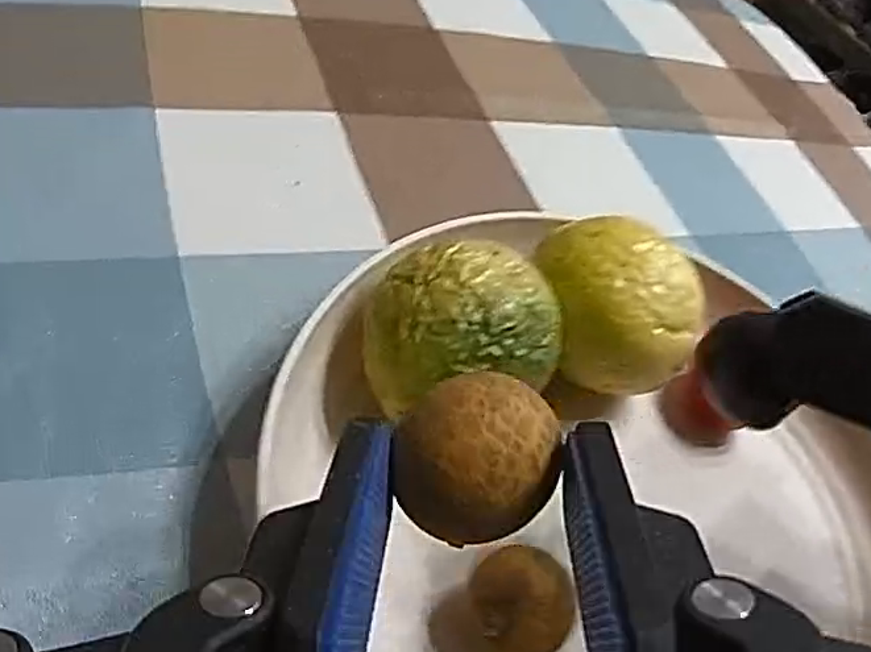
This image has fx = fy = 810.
- in the image, relative to the cream plate at (809, 511), is the yellow fruit at (626, 285) left or right?
- left
- Is a gripper opening of 1 cm wide enough to fit around the brown fruit at (472, 476)? (Y/N)
- N
- Can you tell me if the yellow fruit at (626, 285) is right or left of the brown fruit at (472, 476) in this shot?
- right
- Does the brown fruit at (472, 476) have to move farther from or closer to the camera to get to the yellow fruit at (626, 285)?
- farther
